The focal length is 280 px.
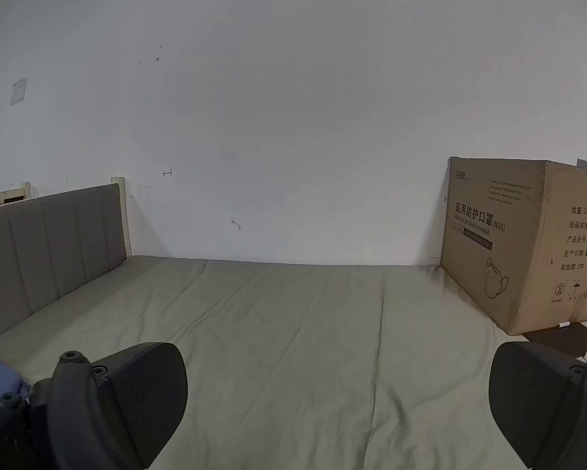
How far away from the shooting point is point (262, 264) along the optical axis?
3.939 feet

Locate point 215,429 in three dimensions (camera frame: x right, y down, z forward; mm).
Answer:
(-148, 340, 416)

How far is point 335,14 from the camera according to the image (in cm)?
94.3

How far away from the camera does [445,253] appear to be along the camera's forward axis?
1.116 meters

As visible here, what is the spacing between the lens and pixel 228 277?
1.064 meters

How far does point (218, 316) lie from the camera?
796 mm

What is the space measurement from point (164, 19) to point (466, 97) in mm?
1461

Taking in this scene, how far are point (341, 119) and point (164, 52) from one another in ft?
2.915

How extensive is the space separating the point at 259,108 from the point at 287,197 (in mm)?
393

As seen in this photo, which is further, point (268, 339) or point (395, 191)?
point (395, 191)

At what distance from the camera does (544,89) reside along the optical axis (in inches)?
34.84

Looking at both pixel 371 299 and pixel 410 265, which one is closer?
pixel 371 299

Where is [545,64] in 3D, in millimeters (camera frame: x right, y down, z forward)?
(1247, -861, 840)

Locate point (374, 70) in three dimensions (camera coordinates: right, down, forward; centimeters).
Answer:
(31.8, -67.8, 99.7)

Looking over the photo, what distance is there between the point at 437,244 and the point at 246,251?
0.865 meters

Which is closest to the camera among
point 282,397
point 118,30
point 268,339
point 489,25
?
point 282,397

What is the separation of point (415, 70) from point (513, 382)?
125.2 centimetres

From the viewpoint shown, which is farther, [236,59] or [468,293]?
[236,59]

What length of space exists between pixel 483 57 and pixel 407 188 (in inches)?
29.28

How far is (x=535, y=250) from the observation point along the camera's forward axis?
1.762 feet

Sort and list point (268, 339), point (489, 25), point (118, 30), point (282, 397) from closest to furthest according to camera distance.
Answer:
point (282, 397) < point (268, 339) < point (489, 25) < point (118, 30)

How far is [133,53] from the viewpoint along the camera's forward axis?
105.6 centimetres

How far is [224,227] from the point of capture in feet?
4.046
